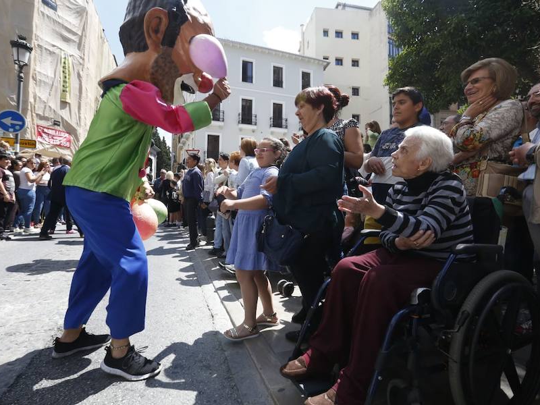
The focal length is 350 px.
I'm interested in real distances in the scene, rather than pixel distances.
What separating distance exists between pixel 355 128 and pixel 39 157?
12326 millimetres

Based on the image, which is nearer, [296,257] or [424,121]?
[296,257]

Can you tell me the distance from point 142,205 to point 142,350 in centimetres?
116

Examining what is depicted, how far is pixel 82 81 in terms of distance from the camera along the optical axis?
59.7 ft

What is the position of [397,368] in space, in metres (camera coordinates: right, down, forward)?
(0.78, 1.01, 2.13)

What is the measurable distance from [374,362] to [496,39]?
1065 centimetres

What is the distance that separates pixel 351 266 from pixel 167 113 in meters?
1.35

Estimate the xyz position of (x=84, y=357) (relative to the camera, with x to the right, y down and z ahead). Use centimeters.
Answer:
(-127, 106, 236)

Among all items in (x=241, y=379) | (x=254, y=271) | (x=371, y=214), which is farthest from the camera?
(x=254, y=271)

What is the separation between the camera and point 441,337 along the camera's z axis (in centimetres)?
157

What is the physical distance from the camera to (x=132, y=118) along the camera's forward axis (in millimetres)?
2134

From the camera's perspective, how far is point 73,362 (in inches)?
89.6

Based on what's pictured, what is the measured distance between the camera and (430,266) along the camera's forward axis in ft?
5.93

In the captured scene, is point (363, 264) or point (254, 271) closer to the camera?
point (363, 264)

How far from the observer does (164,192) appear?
41.9 ft

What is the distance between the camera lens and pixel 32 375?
208cm

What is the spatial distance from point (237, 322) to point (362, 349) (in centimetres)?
162

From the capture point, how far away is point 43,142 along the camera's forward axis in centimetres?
1588

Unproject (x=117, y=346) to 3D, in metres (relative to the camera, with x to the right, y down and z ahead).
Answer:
(-0.92, 0.87, 2.08)

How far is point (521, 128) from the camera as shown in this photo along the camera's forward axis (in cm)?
252

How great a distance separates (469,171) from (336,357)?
5.58 feet

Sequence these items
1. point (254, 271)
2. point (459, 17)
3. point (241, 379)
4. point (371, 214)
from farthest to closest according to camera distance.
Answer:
1. point (459, 17)
2. point (254, 271)
3. point (241, 379)
4. point (371, 214)
